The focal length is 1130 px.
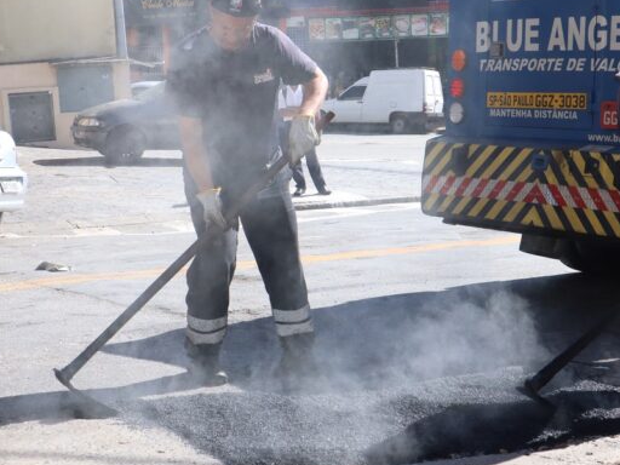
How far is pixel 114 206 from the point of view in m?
13.3

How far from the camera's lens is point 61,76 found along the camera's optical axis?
23.9m

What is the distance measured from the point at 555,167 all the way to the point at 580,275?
157 centimetres

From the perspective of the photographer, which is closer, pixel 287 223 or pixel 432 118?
pixel 287 223

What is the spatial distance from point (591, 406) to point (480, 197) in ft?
7.10

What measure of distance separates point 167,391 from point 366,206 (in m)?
8.88

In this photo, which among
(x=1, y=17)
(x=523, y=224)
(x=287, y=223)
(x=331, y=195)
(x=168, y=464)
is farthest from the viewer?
(x=1, y=17)

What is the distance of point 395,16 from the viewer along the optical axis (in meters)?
27.4

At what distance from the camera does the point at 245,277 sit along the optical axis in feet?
25.6

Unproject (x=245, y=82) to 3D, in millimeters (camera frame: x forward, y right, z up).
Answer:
(4977, -285, 658)

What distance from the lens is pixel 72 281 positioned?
25.7 feet

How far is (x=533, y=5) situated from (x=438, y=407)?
114 inches

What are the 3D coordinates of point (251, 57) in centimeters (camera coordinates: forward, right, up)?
(498, -26, 77)

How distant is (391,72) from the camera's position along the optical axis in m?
29.5

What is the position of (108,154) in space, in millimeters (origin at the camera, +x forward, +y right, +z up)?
(19052, -3375, 1310)

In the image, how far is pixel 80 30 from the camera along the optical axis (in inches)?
958

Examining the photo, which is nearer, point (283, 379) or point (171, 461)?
point (171, 461)

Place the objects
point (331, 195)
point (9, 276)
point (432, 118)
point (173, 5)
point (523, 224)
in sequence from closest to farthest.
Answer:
point (523, 224)
point (9, 276)
point (331, 195)
point (173, 5)
point (432, 118)

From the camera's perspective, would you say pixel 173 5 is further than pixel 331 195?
Yes

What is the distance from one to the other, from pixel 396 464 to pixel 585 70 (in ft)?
10.1

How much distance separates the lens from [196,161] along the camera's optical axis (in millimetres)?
4900

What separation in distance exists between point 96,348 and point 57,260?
4235 millimetres

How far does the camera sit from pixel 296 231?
518 cm
